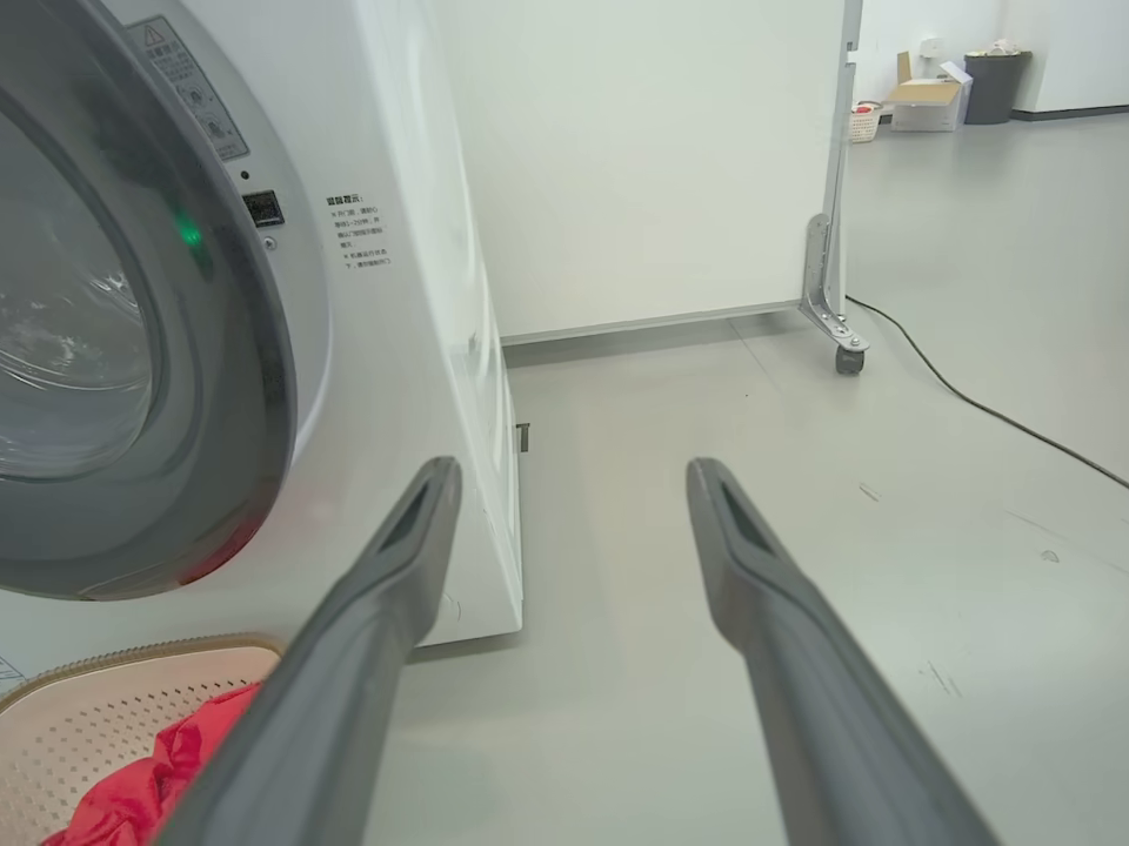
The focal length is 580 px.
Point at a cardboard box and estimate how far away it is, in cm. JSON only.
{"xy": [930, 101], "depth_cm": 236.4}
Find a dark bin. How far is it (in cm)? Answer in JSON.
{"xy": [993, 72], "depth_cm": 229.4}
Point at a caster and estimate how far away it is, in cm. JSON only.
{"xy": [847, 356], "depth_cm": 91.1}
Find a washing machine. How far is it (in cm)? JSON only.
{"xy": [114, 156], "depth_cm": 24.9}
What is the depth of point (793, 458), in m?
0.770
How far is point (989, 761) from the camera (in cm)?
43.3
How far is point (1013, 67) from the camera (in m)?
2.281
